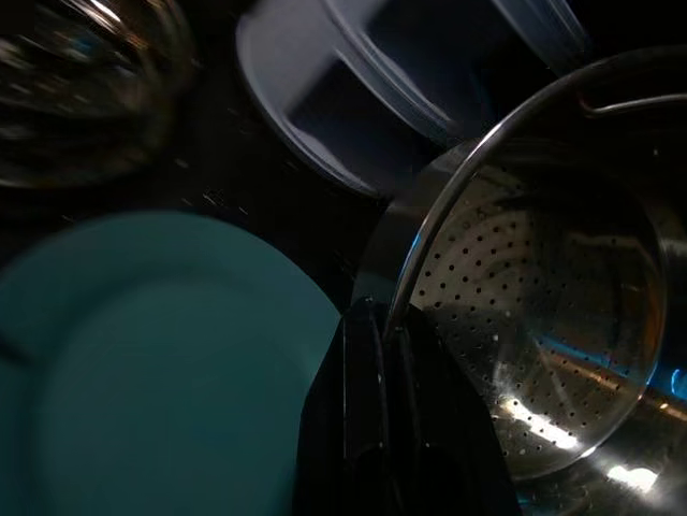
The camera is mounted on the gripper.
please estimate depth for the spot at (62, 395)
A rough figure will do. Roughly 0.19 meters from the viewpoint.
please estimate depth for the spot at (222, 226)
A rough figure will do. Roughly 0.27 meters from the viewpoint.
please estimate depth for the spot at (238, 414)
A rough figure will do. Roughly 0.24 meters from the viewpoint.
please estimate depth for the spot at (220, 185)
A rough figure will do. Roughly 0.31 meters from the viewpoint.
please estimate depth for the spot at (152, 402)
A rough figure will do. Roughly 0.21 meters from the viewpoint.
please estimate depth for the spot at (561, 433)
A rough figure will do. Roughly 0.18 meters from the viewpoint.
